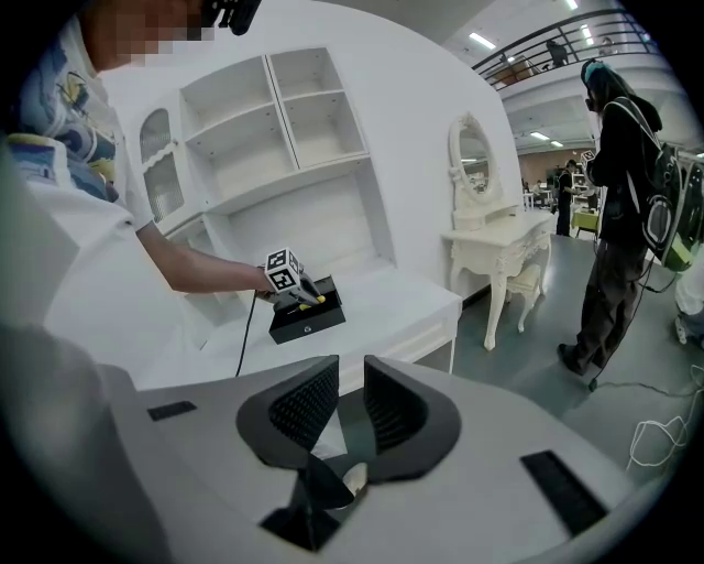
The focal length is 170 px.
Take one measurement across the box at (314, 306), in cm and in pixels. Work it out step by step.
Actual size ~ 24.2 cm
Edges: (272, 323), (339, 297)
Apparent size = sqrt((339 - 272)**2 + (323 - 297)**2) = 72 px
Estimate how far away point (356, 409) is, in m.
0.880
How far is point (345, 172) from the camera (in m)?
0.735
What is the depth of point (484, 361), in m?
0.872
